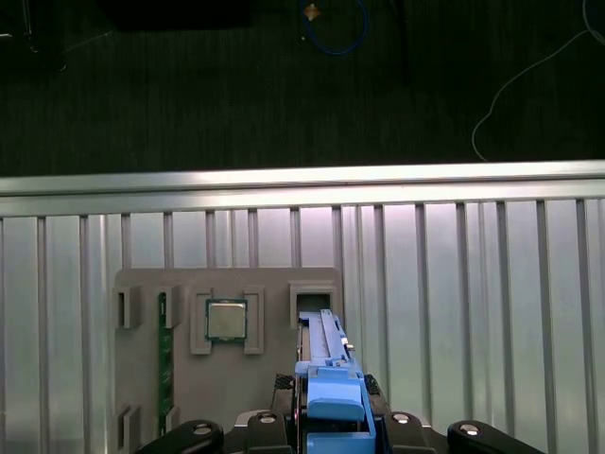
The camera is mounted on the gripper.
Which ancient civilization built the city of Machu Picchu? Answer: Machu Picchu was built by the Inca civilization.
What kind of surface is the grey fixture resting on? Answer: It is resting on a ridged, silvery metal surface.
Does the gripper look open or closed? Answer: It looks closed
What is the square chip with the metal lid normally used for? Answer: Processing data in a computer
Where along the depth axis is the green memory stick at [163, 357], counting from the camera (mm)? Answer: 318
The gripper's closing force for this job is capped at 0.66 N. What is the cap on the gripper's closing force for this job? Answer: The closing force is capped at 0.66 N.
